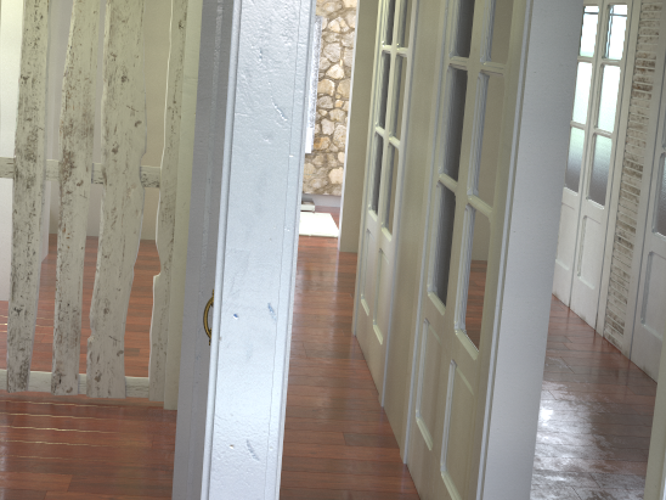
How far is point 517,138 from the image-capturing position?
302 centimetres

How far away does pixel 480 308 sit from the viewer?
23.0 ft

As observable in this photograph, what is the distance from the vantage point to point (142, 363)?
534 centimetres

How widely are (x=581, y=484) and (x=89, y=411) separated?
2.05 metres

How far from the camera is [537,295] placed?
309 centimetres

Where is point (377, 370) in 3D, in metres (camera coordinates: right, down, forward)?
(0.21, 0.58, 5.29)

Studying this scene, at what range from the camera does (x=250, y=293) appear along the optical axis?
70.1 inches

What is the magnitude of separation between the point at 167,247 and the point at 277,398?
2900 mm

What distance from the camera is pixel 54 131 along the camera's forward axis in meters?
7.96

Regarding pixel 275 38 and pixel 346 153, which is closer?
pixel 275 38

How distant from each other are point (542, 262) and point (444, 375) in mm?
857

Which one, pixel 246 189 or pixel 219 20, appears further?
pixel 219 20

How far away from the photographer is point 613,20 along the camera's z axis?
665 centimetres

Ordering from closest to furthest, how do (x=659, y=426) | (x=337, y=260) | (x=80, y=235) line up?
(x=659, y=426)
(x=80, y=235)
(x=337, y=260)

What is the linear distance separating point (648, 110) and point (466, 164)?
2777 mm

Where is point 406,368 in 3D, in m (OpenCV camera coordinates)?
(0.30, 0.48, 4.52)

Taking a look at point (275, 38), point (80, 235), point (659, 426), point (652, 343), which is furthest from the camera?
point (652, 343)

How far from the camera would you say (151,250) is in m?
7.85

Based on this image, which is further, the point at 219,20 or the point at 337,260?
the point at 337,260

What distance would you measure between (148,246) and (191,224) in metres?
5.11

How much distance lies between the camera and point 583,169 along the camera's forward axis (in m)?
7.04

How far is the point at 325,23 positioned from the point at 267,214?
27.8ft

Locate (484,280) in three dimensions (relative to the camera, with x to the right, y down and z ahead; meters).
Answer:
(1.07, 0.21, 7.80)
